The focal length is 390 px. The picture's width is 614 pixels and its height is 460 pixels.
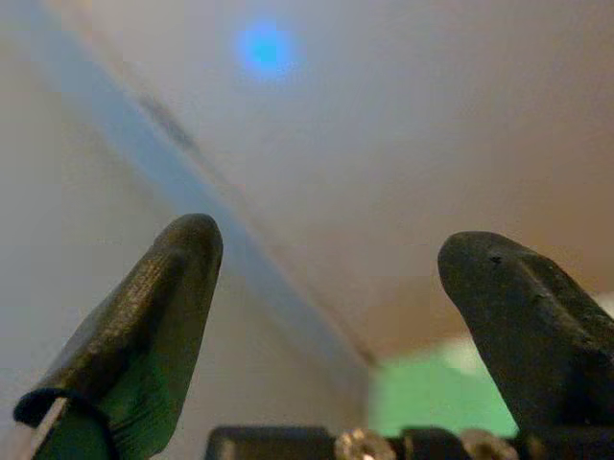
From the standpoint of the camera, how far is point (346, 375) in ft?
2.868

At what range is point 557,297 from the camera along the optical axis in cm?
6.6

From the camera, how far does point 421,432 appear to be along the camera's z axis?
6.0cm

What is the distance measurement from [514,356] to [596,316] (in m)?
0.016

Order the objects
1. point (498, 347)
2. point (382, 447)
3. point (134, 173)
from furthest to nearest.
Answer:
point (134, 173)
point (498, 347)
point (382, 447)

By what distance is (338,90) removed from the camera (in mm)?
650

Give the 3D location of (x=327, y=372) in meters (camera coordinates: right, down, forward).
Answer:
(0.046, 0.334, 0.883)

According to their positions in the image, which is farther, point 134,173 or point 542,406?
point 134,173

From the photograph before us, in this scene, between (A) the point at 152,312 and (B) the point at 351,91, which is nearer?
(A) the point at 152,312

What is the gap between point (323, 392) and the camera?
2.940 ft

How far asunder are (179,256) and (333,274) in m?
0.741

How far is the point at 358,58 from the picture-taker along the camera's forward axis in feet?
2.060

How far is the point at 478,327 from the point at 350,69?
0.617m

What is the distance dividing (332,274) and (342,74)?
388mm

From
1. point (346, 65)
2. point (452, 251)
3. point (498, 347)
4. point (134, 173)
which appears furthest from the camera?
point (134, 173)

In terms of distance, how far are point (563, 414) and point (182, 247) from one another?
0.073m

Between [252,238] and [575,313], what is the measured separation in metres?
0.761

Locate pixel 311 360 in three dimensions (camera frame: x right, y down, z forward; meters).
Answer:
(0.009, 0.308, 0.883)

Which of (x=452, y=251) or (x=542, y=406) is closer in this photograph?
(x=542, y=406)

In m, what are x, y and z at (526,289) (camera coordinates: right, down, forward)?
(0.040, 0.012, 0.070)

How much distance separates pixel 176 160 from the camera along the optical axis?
2.549ft

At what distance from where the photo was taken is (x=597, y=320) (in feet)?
0.203

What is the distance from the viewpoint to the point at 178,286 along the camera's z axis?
0.231 feet
